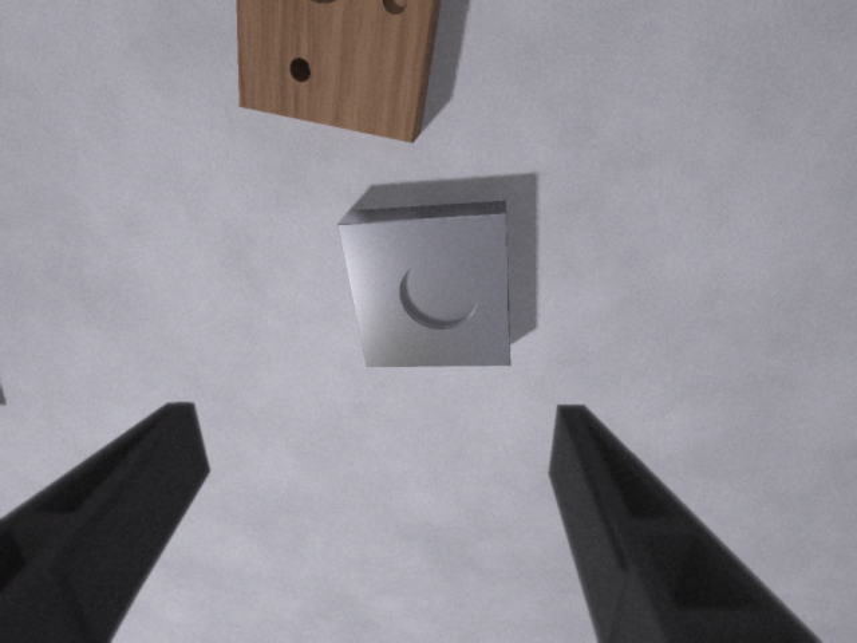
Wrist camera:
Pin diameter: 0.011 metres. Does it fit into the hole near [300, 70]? No.
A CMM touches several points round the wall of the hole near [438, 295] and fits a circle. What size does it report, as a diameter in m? 0.033 metres.
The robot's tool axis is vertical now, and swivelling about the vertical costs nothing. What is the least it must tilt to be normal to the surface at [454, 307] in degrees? 0°.
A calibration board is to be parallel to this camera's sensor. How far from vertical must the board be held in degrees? 59°.
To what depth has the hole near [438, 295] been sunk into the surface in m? 0.004 metres.
